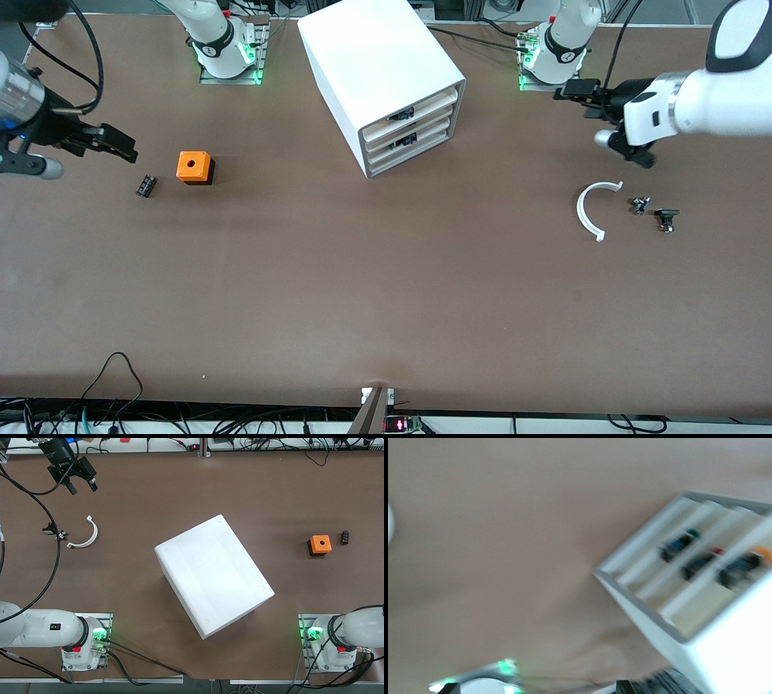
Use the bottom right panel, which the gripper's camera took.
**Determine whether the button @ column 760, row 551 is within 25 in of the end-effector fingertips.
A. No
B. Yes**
B

